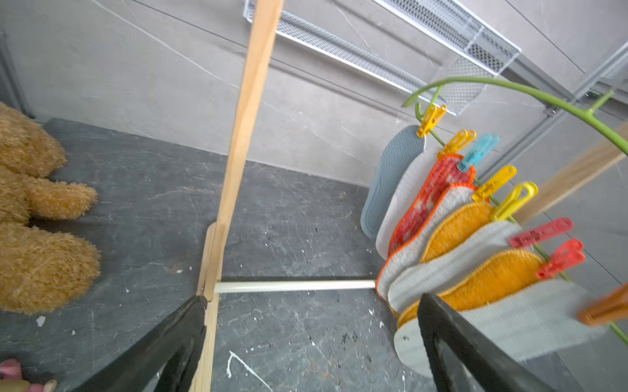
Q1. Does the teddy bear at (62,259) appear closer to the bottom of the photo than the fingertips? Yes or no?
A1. no

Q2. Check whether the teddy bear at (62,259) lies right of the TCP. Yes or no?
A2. no

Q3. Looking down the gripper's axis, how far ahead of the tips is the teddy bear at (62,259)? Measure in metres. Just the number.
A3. 0.097

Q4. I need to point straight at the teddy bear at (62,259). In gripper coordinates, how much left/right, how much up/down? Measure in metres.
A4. 0.241 left; 0.065 down

